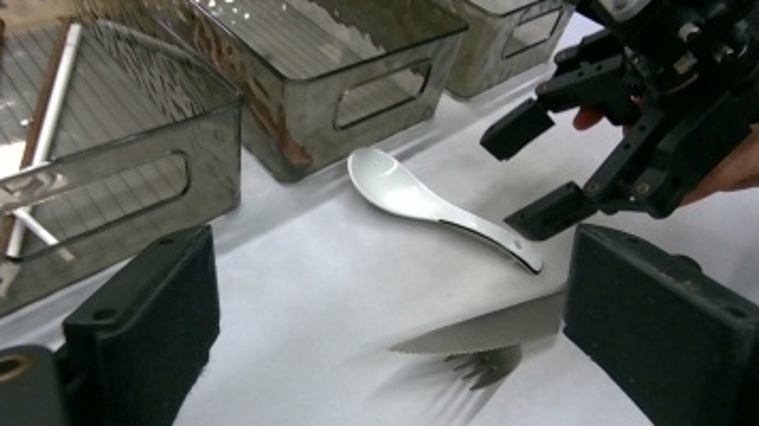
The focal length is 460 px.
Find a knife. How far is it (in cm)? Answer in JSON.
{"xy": [523, 322], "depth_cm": 23.8}
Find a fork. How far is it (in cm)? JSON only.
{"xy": [493, 363], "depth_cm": 23.7}
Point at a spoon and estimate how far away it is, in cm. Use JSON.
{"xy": [389, 186], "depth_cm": 29.1}
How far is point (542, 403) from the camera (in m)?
0.227
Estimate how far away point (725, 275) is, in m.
0.307
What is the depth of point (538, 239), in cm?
24.0
